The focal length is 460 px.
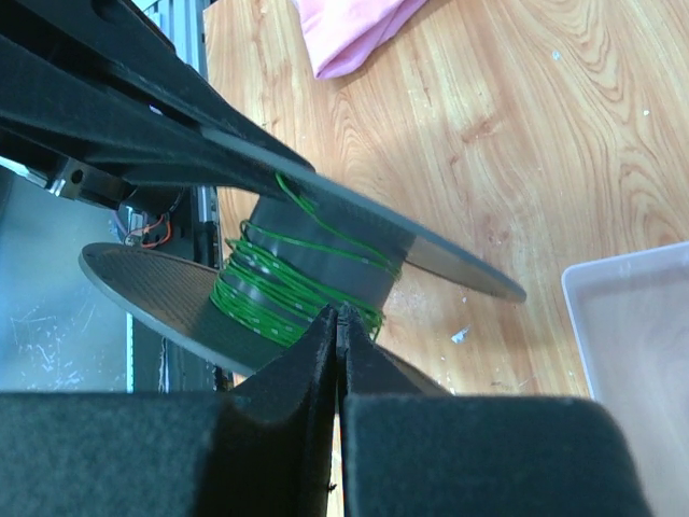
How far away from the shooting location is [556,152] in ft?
1.122

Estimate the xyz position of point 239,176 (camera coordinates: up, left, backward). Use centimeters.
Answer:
(2.9, 3.6, -16.2)

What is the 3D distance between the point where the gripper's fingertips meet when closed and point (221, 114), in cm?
7.7

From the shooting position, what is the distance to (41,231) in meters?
0.682

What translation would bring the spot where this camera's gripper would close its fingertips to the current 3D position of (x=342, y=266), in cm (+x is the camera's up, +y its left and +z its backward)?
(1.5, 0.0, -5.1)

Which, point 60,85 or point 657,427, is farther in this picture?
point 657,427

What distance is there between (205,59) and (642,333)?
55.4 centimetres

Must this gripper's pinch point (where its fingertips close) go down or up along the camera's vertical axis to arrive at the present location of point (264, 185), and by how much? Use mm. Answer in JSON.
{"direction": "up", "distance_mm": 45}

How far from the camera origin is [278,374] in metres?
0.091

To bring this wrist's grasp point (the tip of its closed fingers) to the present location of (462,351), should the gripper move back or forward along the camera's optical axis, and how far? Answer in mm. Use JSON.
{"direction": "forward", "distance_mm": 198}

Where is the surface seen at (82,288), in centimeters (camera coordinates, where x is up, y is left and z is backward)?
(-3.8, 33.5, -60.1)

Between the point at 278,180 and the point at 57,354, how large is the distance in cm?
56.8

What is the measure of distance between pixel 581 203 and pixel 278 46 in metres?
0.367

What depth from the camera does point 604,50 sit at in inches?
13.35

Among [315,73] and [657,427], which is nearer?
[657,427]

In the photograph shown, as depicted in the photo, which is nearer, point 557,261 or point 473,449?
point 473,449

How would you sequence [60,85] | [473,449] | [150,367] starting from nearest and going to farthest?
[473,449] < [60,85] < [150,367]

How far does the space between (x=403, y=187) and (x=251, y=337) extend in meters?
0.252

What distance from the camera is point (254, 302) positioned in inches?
7.77

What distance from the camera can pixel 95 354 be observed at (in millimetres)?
559

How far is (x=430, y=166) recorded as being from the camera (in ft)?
1.287

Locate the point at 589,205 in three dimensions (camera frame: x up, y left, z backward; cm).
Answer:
(3.8, -17.5, -32.3)

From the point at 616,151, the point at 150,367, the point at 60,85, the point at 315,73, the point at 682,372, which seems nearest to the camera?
the point at 60,85

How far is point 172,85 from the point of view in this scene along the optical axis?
0.144 metres

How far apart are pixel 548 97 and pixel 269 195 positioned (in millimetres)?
276

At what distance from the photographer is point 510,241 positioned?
34.5 centimetres

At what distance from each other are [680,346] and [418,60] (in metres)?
0.309
